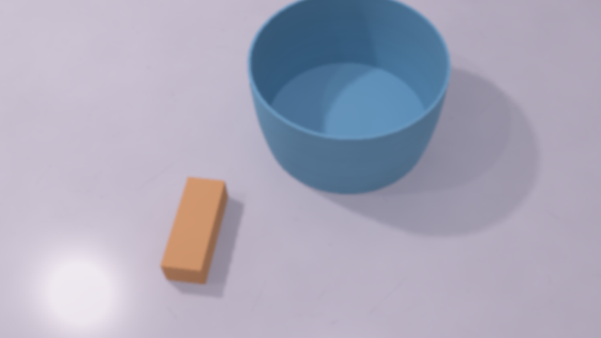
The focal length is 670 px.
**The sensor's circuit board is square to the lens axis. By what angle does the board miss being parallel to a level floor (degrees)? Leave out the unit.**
34

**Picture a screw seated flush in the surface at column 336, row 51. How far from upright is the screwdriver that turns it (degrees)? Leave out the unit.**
81

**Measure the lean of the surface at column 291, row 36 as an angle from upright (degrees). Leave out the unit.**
3

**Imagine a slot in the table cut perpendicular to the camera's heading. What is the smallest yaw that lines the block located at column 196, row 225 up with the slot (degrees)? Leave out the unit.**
81

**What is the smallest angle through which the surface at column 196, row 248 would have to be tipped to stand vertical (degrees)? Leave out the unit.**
89

